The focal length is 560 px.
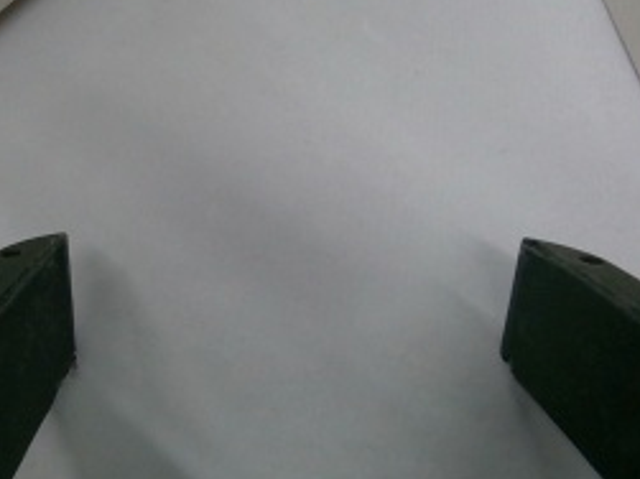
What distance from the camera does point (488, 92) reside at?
14.6 centimetres

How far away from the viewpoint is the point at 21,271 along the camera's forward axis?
72mm

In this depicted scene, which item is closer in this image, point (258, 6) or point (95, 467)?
point (95, 467)

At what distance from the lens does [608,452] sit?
7.8 centimetres

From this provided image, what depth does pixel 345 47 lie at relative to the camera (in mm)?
146

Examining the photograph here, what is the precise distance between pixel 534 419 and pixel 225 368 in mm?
52

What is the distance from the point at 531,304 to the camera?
0.093 m

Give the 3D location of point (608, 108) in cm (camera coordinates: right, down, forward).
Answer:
(7.1, -3.3, 15.0)

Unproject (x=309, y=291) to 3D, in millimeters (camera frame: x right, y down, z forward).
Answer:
(-3, 11, 119)

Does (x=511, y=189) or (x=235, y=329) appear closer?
(x=235, y=329)

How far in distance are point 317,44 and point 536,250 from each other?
81 mm

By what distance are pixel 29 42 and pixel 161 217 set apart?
0.057m

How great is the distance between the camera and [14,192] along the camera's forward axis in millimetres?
102

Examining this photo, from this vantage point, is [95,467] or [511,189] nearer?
[95,467]

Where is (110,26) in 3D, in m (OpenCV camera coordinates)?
(-0.055, -0.056, 0.137)

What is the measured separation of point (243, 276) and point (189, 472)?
0.140ft

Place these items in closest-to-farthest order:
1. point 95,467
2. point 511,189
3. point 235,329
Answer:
1. point 95,467
2. point 235,329
3. point 511,189

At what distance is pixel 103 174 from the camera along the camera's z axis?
4.25 inches

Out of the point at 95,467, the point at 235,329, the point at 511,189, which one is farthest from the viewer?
the point at 511,189

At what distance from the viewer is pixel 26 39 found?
126 mm

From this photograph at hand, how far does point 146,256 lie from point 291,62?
66 mm

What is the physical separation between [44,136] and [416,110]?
8.8 centimetres

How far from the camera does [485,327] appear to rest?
109 millimetres
